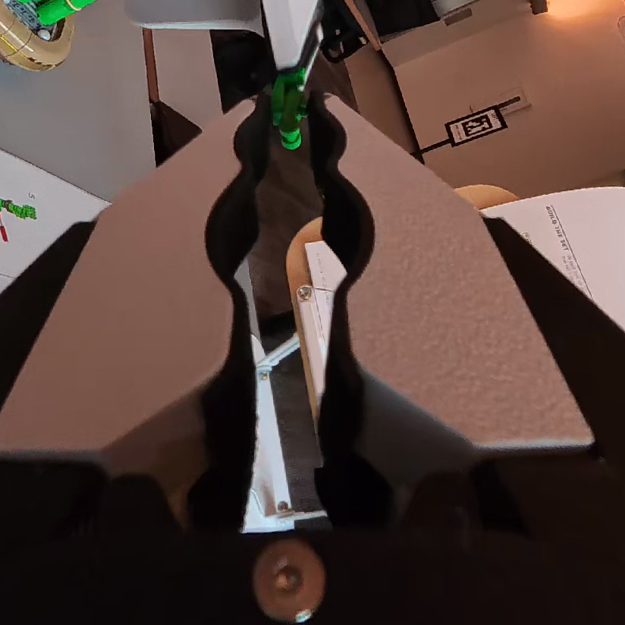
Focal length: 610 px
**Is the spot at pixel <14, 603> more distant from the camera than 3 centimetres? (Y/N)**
Y.

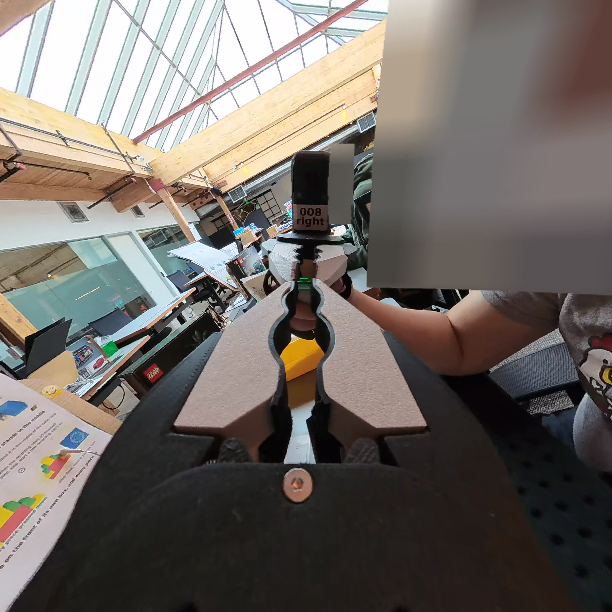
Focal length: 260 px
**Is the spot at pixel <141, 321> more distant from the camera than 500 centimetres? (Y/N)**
N.

